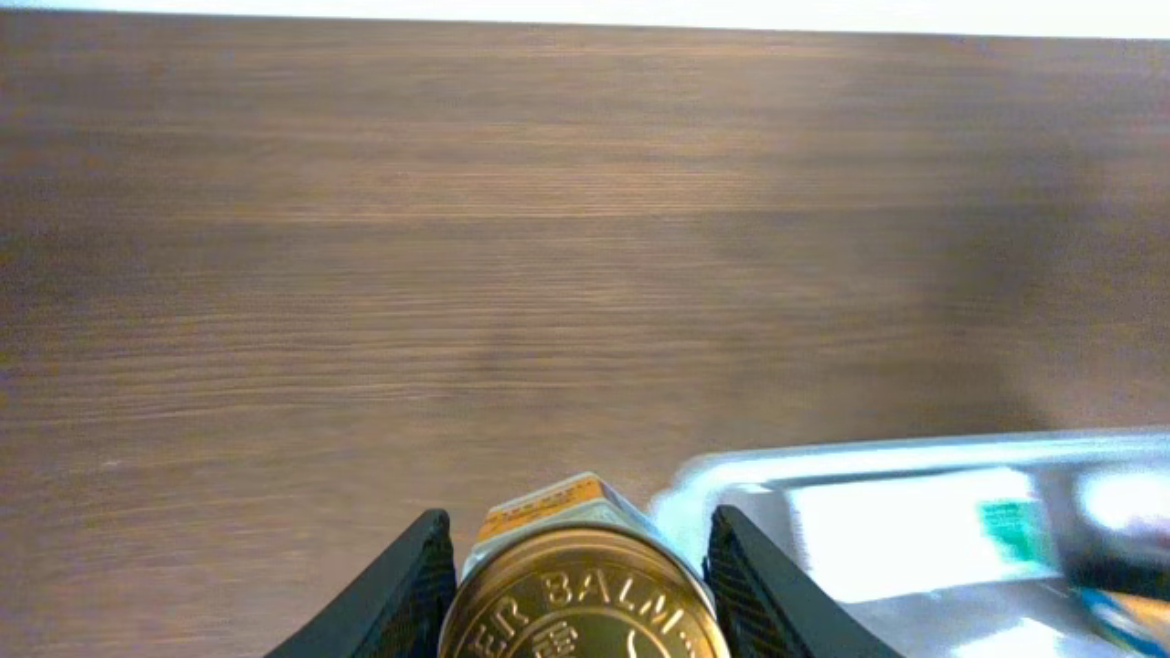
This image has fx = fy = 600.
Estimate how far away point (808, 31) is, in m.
0.427
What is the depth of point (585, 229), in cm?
35.6
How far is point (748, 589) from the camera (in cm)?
7.3
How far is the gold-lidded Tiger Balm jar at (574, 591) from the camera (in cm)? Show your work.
True size ≈ 3.3 cm
Edge pixels: (459, 591), (704, 591)
Size in pixels = 704 - 459 = 245 px
Depth = focal length · true size / size in pixels = 600 · 3.3 / 245 = 8.1 cm
